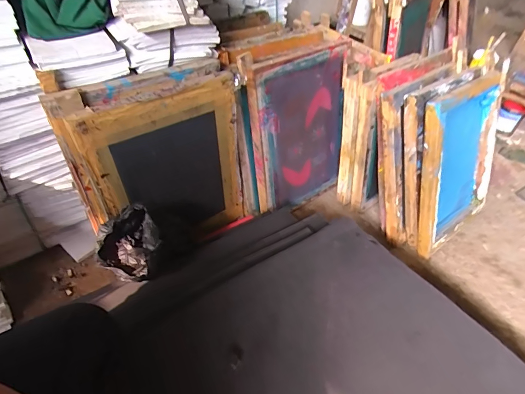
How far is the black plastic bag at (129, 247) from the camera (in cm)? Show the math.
Endpoints: (129, 205), (128, 281)
Real span ≈ 16.5 cm
Span in pixels = √((129 - 128)² + (281 - 205)²) = 76 px
Focal length ≈ 340 px
Depth = focal length · real span / span in pixels = 340 · 16.5 / 76 = 73.8 cm
